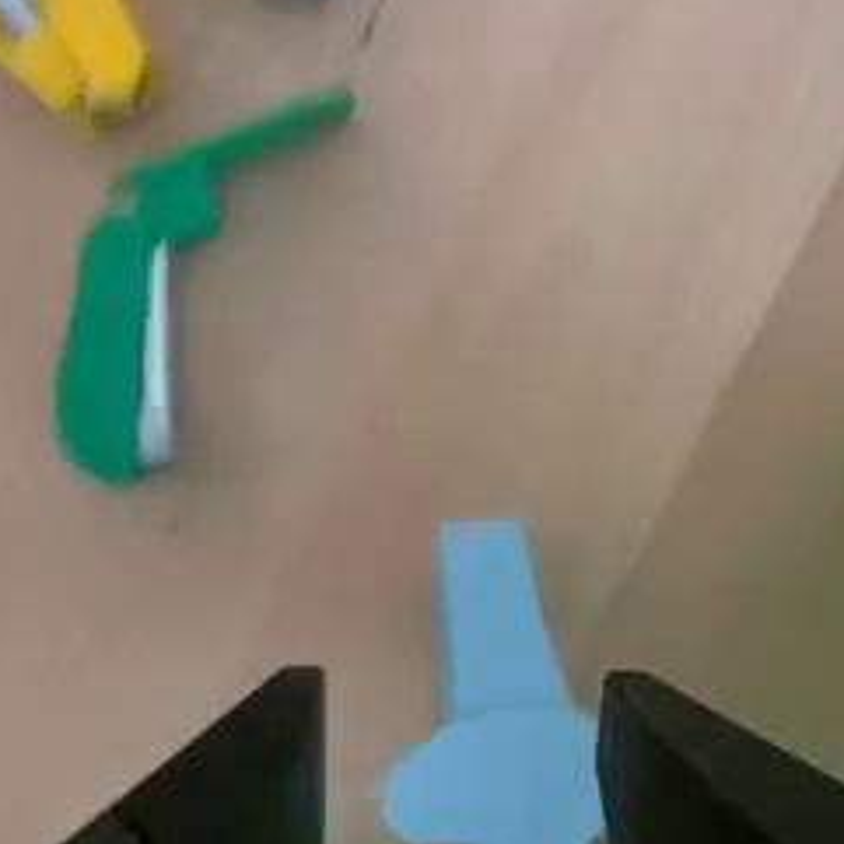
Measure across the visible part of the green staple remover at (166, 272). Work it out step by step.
True size ≈ 5.6 cm
Edge pixels: (71, 457), (245, 121)
Size in pixels = √((245 − 71)² + (457 − 121)²) = 378 px
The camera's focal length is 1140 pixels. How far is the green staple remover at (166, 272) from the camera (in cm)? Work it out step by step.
Depth = focal length × true size ÷ size in pixels = 1140 × 5.6 ÷ 378 = 16.9 cm
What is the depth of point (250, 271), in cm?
17.5
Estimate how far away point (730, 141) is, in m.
0.173
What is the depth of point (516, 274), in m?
0.176
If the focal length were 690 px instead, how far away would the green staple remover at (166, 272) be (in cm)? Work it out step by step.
Depth = focal length × true size ÷ size in pixels = 690 × 5.6 ÷ 378 = 10.2 cm
